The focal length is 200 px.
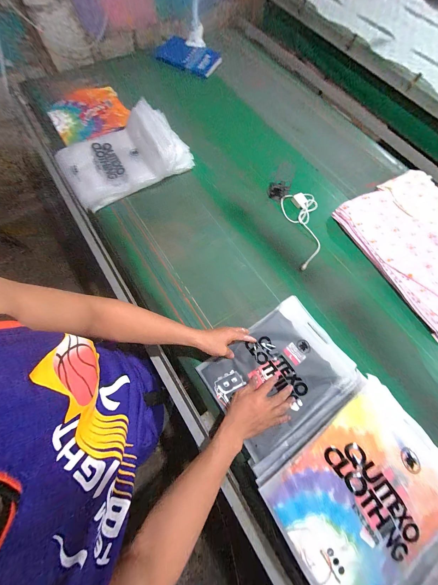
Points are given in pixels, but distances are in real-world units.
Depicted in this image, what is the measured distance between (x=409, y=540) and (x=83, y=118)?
57.55 inches

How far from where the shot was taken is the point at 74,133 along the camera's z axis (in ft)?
2.471

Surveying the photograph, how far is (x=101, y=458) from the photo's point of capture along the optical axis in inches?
10.58

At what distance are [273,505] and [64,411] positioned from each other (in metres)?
0.373

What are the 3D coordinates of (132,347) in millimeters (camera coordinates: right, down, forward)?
(-237, 147, 551)

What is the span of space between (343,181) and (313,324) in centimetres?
68.2

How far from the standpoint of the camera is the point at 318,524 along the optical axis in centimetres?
34.0

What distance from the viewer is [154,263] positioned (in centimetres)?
64.4

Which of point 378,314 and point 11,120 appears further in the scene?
point 11,120

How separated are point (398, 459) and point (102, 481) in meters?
0.496

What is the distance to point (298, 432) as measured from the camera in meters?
0.453

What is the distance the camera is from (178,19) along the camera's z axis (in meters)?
1.600

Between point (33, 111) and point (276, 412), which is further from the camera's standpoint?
point (33, 111)

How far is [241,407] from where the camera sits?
0.436 metres

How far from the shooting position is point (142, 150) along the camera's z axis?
28.49 inches

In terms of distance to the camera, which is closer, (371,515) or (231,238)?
(371,515)

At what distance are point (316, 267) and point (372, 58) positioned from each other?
6.581ft

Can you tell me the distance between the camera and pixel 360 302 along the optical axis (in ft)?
2.241

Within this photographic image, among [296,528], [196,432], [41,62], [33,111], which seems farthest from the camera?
[41,62]

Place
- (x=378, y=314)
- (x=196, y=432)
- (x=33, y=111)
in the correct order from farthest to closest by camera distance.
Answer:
(x=33, y=111) > (x=378, y=314) > (x=196, y=432)

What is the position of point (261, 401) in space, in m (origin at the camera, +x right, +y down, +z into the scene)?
(0.089, 0.231, 0.437)

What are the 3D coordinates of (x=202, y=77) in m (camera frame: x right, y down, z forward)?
(-0.098, -1.249, 1.122)

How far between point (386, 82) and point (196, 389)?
2469 millimetres
